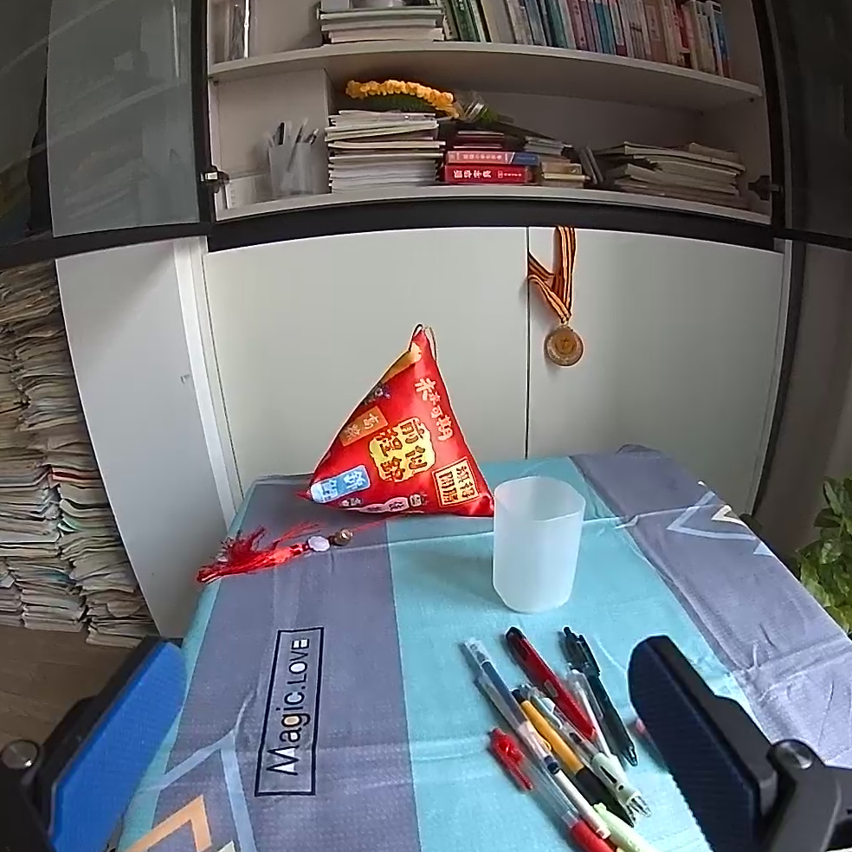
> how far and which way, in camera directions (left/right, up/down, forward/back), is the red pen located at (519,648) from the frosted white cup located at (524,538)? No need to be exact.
Left by 0.00m; down by 0.08m; back by 0.02m
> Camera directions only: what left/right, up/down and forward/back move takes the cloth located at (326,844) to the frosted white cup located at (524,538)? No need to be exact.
Right by 0.14m; up by 0.17m; forward by 0.15m
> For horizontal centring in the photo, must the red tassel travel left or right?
Right
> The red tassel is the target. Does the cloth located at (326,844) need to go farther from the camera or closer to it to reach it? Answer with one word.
Farther
